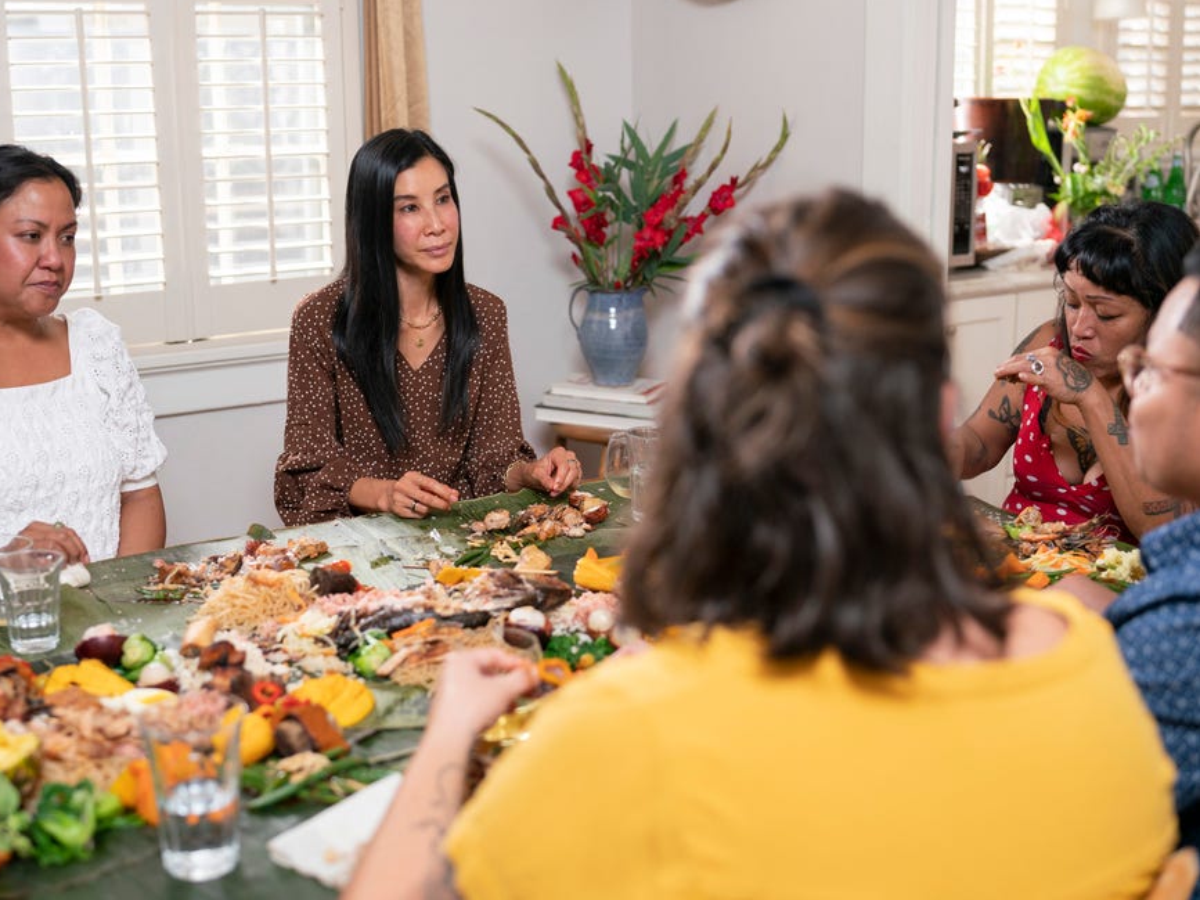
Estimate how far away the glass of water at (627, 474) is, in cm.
227.9
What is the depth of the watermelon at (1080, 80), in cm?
503.5
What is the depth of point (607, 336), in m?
4.309
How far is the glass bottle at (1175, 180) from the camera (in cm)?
510.5
